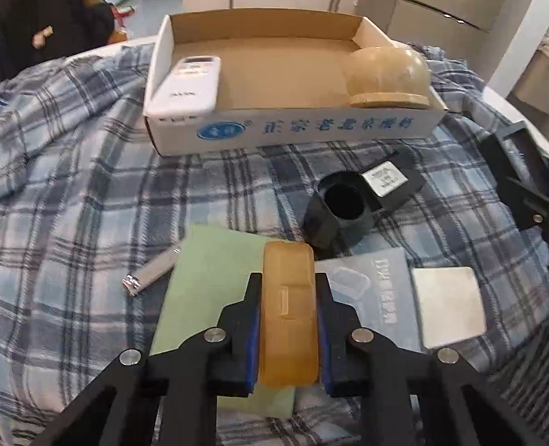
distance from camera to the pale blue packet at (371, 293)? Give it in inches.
Roughly 4.9 in.
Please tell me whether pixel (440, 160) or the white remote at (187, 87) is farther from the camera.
Pixel (440, 160).
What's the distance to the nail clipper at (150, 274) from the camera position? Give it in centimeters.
Roughly 13.8 cm.
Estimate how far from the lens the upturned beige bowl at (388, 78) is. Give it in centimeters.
Roughly 17.4 cm.
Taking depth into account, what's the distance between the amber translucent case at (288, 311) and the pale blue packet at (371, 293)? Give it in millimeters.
Roughly 51 mm.
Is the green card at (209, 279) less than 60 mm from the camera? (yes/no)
No.
